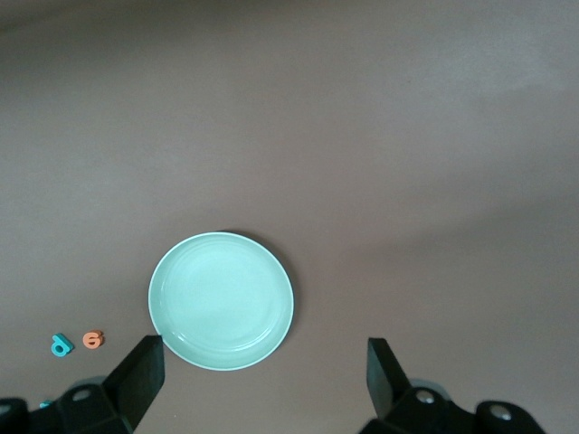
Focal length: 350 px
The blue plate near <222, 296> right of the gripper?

nope

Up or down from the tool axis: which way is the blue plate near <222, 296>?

down

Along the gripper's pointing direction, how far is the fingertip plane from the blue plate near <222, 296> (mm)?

327

